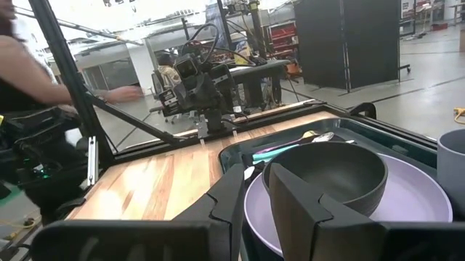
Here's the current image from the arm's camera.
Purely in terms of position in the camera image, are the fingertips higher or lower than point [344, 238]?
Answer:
Higher
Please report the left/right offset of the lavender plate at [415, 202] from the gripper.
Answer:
Right 22.5 centimetres
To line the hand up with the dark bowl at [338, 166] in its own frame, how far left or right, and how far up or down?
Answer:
Right 14.4 centimetres, then down 11.5 centimetres
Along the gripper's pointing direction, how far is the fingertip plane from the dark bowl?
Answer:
21.3 centimetres
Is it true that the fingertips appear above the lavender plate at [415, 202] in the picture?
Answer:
Yes
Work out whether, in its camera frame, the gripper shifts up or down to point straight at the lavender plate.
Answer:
Down
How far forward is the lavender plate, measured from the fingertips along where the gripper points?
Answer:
15.5 centimetres
